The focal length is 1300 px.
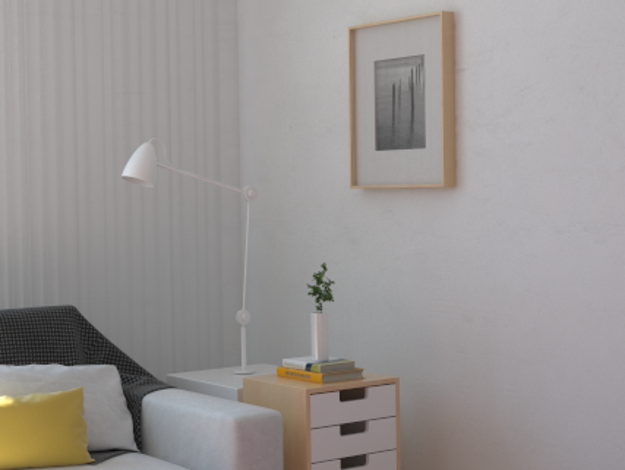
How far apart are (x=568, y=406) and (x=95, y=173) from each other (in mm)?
1737

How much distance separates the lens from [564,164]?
362 cm

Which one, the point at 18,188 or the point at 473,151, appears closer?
the point at 473,151

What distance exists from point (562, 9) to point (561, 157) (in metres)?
0.40

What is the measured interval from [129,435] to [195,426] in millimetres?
242

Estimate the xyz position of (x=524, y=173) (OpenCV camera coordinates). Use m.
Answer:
(0.60, -0.17, 3.73)

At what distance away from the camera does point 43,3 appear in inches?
165

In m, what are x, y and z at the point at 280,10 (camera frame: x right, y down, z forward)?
(-0.11, -0.79, 4.58)

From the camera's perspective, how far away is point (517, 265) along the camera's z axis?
3.76 m

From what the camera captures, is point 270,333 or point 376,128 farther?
point 270,333

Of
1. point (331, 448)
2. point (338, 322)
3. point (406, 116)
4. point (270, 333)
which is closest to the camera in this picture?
point (331, 448)

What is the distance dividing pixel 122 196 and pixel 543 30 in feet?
5.10

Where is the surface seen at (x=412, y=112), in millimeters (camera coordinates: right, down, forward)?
(304, -378, 4014)

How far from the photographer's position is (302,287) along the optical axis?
179 inches

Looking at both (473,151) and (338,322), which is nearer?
(473,151)

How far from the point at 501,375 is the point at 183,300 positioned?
1254 mm

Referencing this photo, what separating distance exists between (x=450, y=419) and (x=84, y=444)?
1.16 meters

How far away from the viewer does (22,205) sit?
416cm

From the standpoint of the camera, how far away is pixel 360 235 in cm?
429

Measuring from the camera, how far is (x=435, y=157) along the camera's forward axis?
394cm

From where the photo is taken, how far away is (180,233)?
454 cm

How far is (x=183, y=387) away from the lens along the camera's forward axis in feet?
13.6

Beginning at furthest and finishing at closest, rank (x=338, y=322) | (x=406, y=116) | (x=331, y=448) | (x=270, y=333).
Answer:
(x=270, y=333)
(x=338, y=322)
(x=406, y=116)
(x=331, y=448)
